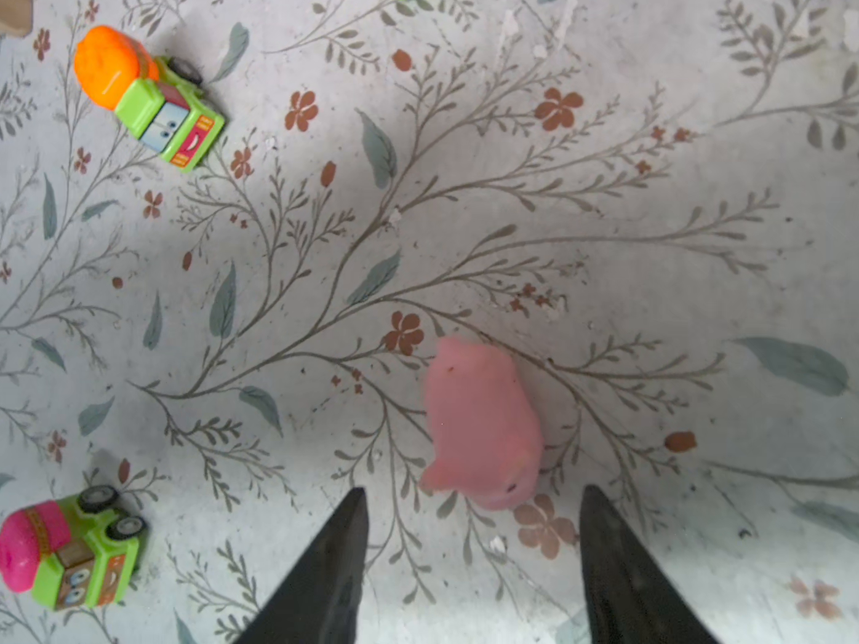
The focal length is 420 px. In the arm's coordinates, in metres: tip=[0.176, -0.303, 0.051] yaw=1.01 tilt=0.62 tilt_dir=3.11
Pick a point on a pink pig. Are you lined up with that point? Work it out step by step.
Pink pig: at (481, 419)
Spot straight below the gripper: (512, 452)
Error right in the image ~ -0.002 m
Error up in the image ~ 0.016 m
Image right, in the arm's axes = (cos(yaw), sin(yaw)) = (cos(1.01), sin(1.01)) = (0.532, 0.847)
Image up, in the arm's axes = (-sin(yaw), cos(yaw)) = (-0.847, 0.532)
Move = error right * image right + error up * image up = -0.002 * (0.532, 0.847) + 0.016 * (-0.847, 0.532) = (-0.015, 0.007) m
New position = tip + move = (0.176, -0.303) + (-0.015, 0.007) = (0.161, -0.296) m
Distance to move = sqrt((-0.015)**2 + 0.007**2) = 0.017 m
Lined up (within 0.02 m)? 0.017 < 0.02, so yes
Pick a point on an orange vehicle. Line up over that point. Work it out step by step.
Orange vehicle: at (141, 86)
Spot straight below the gripper: (512, 452)
Error right in the image ~ -0.138 m
Error up in the image ~ 0.124 m
Image right, in the arm's axes = (cos(yaw), sin(yaw)) = (cos(1.01), sin(1.01)) = (0.532, 0.847)
Image up, in the arm's axes = (-sin(yaw), cos(yaw)) = (-0.847, 0.532)
Move = error right * image right + error up * image up = -0.138 * (0.532, 0.847) + 0.124 * (-0.847, 0.532) = (-0.178, -0.051) m
New position = tip + move = (0.176, -0.303) + (-0.178, -0.051) = (-0.002, -0.354) m
Distance to move = sqrt((-0.178)**2 + (-0.051)**2) = 0.185 m
Lined up before moving (within 0.02 m)? 0.185 >= 0.02, so no
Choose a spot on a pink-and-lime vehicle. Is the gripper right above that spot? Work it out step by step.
Pink-and-lime vehicle: at (67, 545)
Spot straight below the gripper: (512, 452)
Error right in the image ~ -0.185 m
Error up in the image ~ -0.048 m
Image right, in the arm's axes = (cos(yaw), sin(yaw)) = (cos(1.01), sin(1.01)) = (0.532, 0.847)
Image up, in the arm's axes = (-sin(yaw), cos(yaw)) = (-0.847, 0.532)
Move = error right * image right + error up * image up = -0.185 * (0.532, 0.847) + (-0.048) * (-0.847, 0.532) = (-0.058, -0.182) m
New position = tip + move = (0.176, -0.303) + (-0.058, -0.182) = (0.118, -0.485) m
Distance to move = sqrt((-0.058)**2 + (-0.182)**2) = 0.191 m
Lined up (within 0.02 m)? 0.191 >= 0.02, so no
